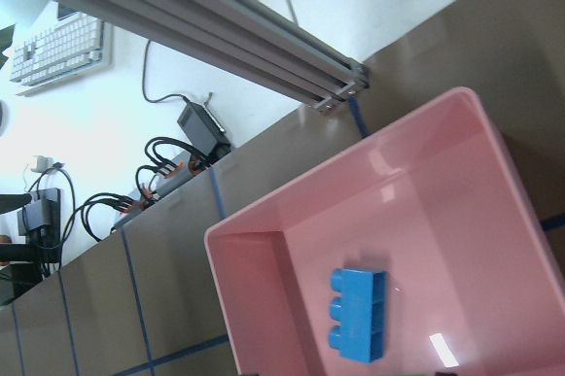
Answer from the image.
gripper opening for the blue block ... 6 centimeters
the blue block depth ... 47 centimeters
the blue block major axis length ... 9 centimeters
